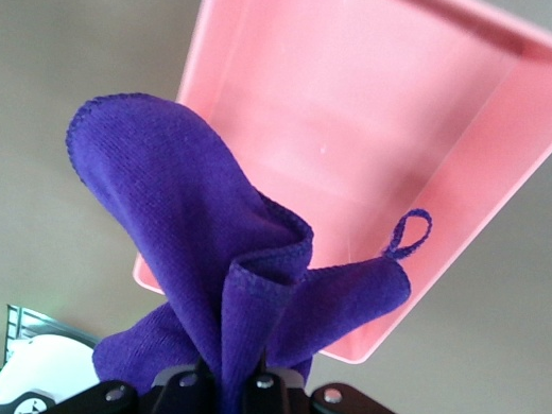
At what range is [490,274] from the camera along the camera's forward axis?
1.485 ft

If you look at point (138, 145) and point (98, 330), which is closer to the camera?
point (138, 145)

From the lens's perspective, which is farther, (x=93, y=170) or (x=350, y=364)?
(x=350, y=364)

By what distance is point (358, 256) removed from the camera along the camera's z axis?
1.495 feet

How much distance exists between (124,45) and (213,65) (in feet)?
0.307

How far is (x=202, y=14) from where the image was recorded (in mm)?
247

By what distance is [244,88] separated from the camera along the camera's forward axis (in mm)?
368

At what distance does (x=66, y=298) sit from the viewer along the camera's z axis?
568 mm

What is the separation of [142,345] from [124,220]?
0.068m

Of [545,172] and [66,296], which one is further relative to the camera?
[66,296]

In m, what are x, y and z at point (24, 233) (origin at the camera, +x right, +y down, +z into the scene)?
(-0.317, 0.033, 0.507)

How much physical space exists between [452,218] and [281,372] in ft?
0.833

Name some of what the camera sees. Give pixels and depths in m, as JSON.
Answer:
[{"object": "pink bin", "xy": [369, 84], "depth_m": 0.353}, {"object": "cloth", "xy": [211, 253], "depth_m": 0.130}]

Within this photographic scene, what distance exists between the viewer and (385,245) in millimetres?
432

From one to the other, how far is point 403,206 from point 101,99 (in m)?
0.340

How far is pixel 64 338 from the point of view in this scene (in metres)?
0.610

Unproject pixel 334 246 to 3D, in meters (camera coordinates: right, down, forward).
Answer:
(0.064, 0.043, 0.451)

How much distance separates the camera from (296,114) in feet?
1.230
